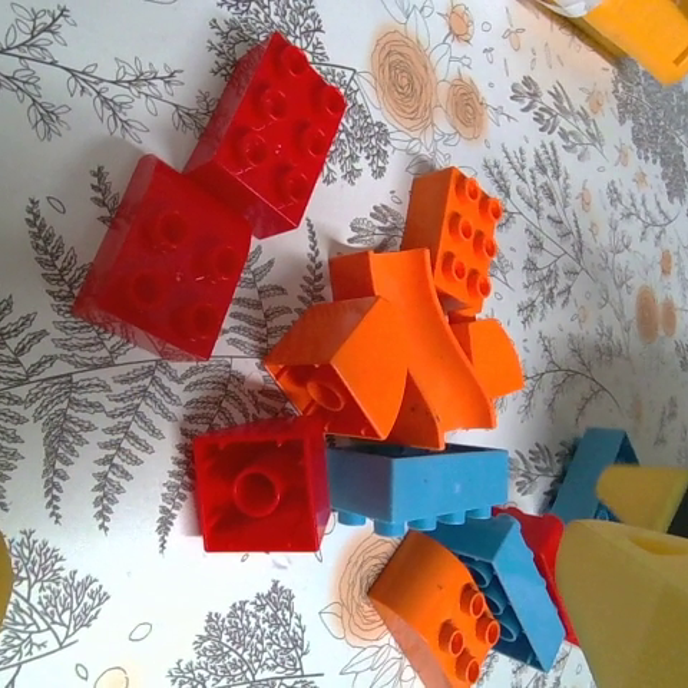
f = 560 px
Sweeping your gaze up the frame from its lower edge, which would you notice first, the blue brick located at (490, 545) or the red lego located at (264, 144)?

The blue brick

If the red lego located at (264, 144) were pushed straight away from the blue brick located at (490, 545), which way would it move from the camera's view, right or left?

Left

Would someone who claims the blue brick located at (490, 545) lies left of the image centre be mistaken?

Yes

